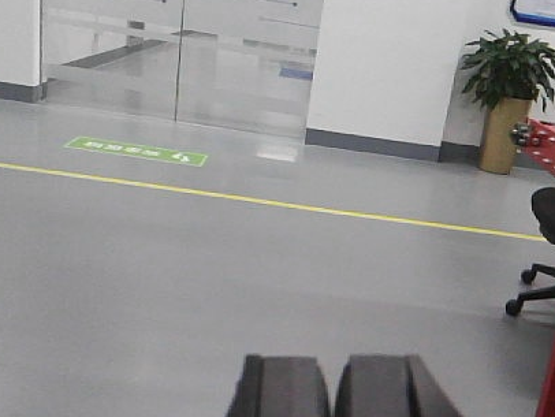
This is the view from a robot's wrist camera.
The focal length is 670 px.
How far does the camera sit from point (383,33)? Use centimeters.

442 cm.

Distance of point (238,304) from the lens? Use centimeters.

221 cm.

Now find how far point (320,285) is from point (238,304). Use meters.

0.35 m.

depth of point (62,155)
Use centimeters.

361 cm.

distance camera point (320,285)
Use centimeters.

241 cm.

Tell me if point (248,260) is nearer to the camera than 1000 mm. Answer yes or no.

No.

